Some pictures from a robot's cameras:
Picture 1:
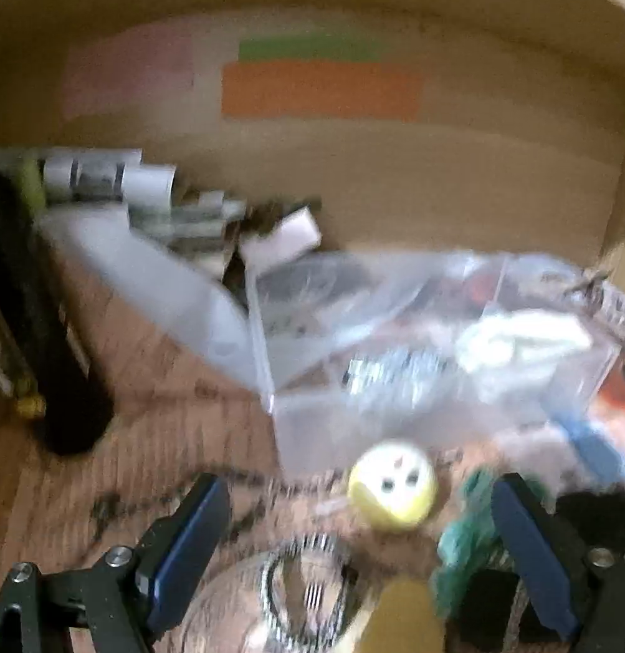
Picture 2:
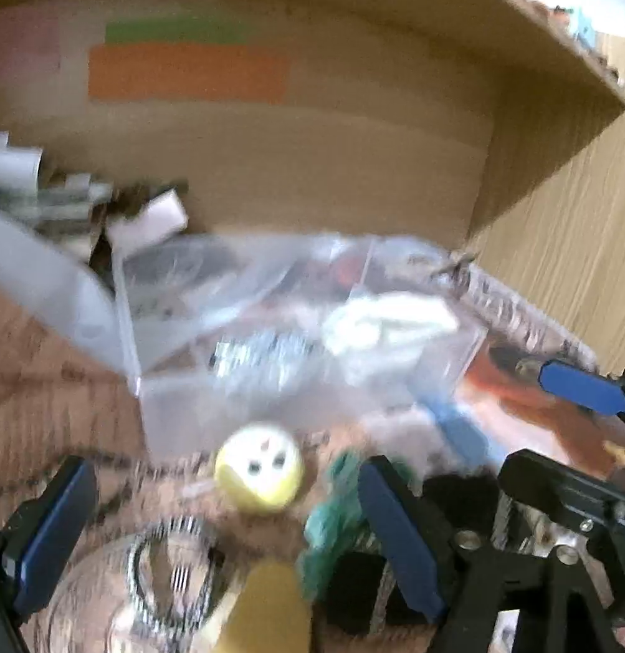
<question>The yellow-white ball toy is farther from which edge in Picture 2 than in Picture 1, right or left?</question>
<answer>Right.</answer>
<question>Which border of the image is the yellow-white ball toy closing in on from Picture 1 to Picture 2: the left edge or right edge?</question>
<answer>Left edge.</answer>
